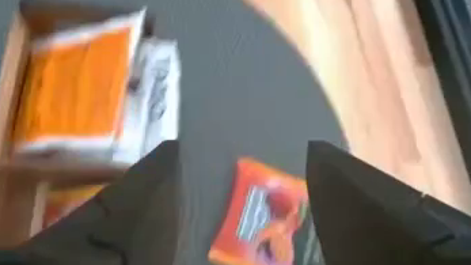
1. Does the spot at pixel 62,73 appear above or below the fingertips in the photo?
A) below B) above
B)
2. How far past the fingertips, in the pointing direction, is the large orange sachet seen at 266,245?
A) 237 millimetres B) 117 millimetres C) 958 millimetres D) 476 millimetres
B)
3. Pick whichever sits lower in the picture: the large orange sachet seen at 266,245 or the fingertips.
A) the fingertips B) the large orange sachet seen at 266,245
B)
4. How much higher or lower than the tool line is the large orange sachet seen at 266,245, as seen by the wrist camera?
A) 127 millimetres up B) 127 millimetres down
B)
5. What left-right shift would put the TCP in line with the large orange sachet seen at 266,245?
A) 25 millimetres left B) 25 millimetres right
B)
